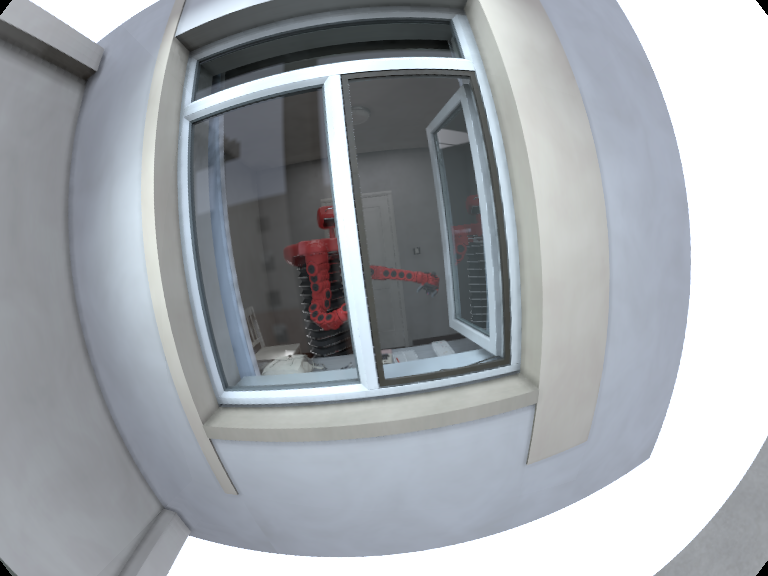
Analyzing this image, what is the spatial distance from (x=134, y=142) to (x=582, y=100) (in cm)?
154.9

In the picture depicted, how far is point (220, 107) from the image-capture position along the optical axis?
74.4cm

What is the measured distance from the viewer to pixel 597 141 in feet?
2.256

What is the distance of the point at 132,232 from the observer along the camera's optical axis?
66.0 cm

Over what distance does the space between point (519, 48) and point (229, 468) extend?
1788mm

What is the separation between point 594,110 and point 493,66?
39.8cm

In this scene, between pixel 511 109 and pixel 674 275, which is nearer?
pixel 511 109

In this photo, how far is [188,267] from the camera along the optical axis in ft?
2.664

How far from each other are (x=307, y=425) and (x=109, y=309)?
0.846m

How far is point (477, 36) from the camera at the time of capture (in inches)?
27.95

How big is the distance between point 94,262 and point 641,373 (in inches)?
88.62

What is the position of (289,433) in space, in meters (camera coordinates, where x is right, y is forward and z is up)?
(-0.290, 0.760, -0.447)

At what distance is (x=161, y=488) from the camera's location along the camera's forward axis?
81.0 centimetres

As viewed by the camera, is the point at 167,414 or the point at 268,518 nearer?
the point at 167,414

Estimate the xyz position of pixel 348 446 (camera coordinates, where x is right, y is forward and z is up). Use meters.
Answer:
(-0.111, 0.789, -0.496)

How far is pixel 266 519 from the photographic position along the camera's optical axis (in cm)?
83.9

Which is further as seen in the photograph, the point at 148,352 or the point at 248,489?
the point at 248,489

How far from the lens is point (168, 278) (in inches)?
28.19

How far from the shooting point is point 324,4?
65.1 centimetres

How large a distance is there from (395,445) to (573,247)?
823mm

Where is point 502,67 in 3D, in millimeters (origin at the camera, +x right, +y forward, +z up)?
(373, 649, 695)
